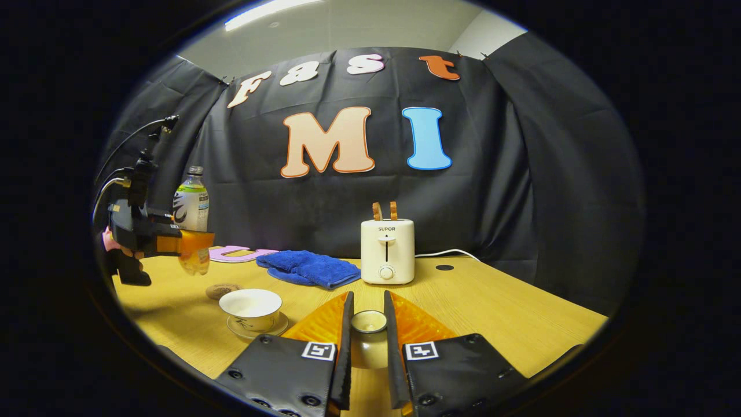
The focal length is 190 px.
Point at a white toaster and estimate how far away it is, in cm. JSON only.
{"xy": [386, 235], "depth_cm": 42.4}
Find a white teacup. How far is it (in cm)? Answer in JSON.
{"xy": [253, 304], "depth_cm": 20.5}
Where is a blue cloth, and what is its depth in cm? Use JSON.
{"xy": [299, 267], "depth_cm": 48.9}
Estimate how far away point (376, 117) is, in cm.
68.5
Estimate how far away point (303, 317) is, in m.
0.268
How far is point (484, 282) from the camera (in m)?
0.379
